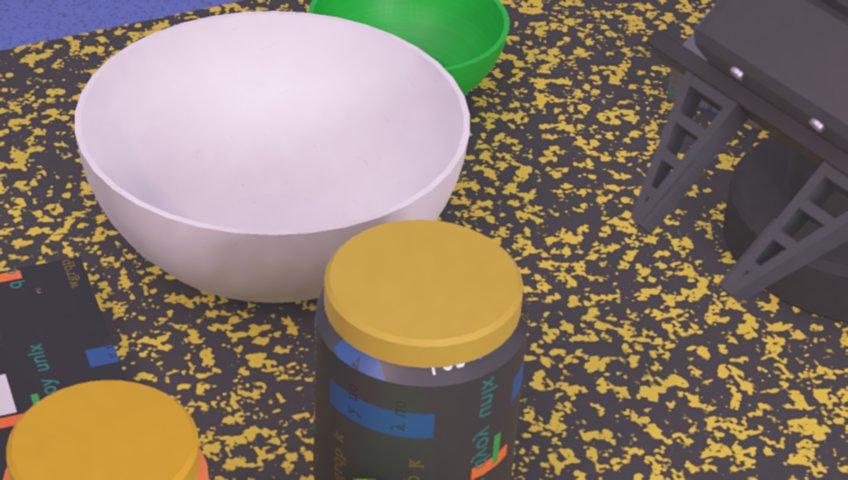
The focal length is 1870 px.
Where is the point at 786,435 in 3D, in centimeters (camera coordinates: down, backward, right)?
(9.1, -87.3, 16.9)

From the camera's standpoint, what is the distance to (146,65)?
0.970m

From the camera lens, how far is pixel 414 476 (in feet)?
2.541

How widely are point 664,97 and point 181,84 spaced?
0.948ft

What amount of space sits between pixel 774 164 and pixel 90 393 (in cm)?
43.0

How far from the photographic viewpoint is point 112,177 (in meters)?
0.941

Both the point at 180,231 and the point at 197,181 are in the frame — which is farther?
the point at 197,181

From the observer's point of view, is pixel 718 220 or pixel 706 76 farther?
pixel 718 220

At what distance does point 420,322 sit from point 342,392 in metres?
0.048

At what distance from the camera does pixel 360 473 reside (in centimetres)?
78.3

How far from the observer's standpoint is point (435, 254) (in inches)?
30.63

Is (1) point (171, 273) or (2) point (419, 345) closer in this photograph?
(2) point (419, 345)

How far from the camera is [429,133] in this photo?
0.969m

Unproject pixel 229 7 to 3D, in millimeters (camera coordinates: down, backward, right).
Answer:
(-143, -1150, -120)

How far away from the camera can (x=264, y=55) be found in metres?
1.001

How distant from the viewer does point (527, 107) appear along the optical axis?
107.8 centimetres

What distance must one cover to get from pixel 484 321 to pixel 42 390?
0.222 meters

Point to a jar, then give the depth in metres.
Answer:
(418, 356), 0.738 metres
